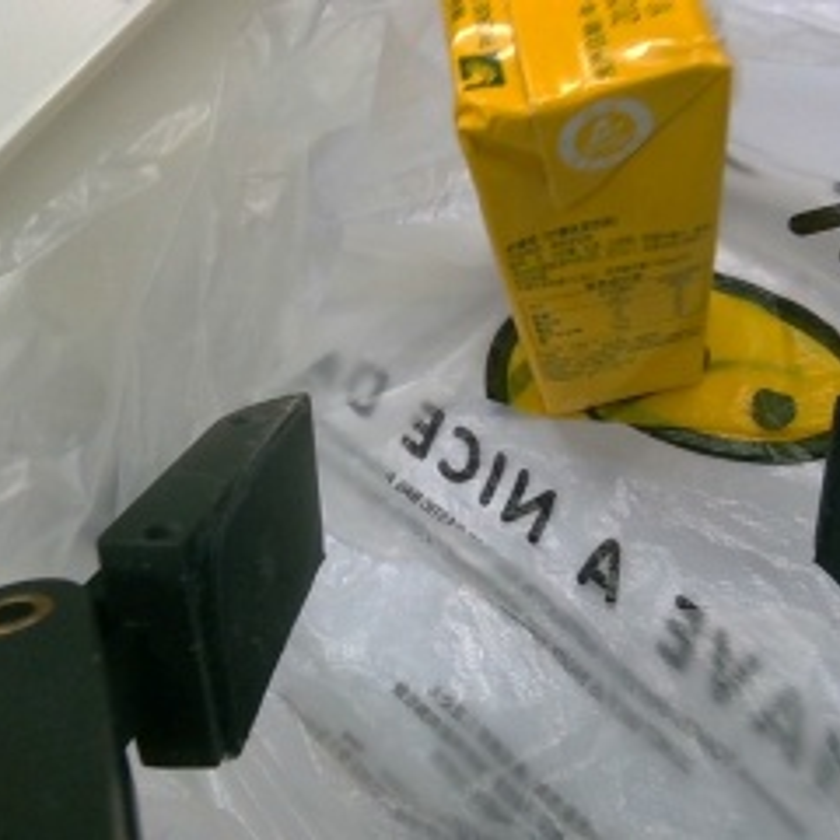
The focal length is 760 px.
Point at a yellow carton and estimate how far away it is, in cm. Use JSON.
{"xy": [593, 78], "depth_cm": 10.8}
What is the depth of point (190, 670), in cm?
6.9
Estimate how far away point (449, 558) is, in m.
0.191
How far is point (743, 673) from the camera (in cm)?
17.0
